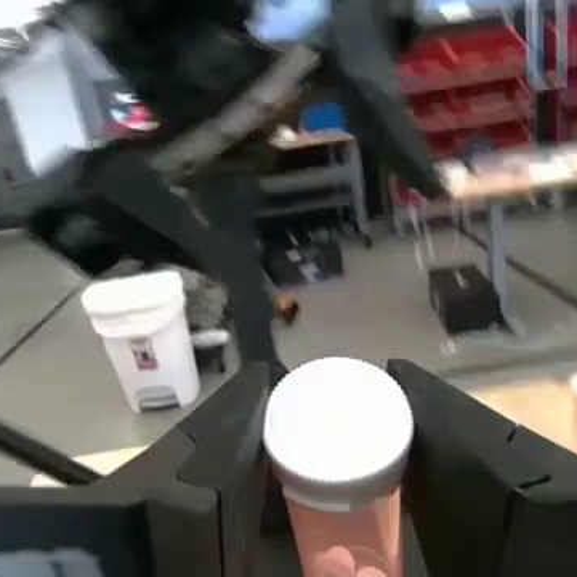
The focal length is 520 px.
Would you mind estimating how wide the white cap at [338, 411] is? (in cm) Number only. 2.5
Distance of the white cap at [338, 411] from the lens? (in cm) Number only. 9.0
